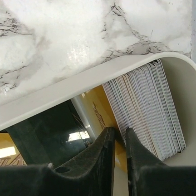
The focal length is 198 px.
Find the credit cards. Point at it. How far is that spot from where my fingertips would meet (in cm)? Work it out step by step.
Where the fingertips would meet: pixel (120, 131), depth ≈ 14.9 cm
Credit cards: pixel (147, 109), depth ≈ 14.9 cm
Ahead = object depth - fingertip depth = 14.9 - 14.9 = 0.0 cm
Right of the fingertips ≈ 2.0 cm
Down from the fingertips ≈ -1.6 cm
Total distance = √(ahead² + right² + down²) = √(0.0² + 2.0² + (-1.6)²) = 2.6 cm
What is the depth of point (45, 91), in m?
0.16
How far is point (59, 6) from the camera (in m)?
0.17
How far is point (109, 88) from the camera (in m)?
0.14
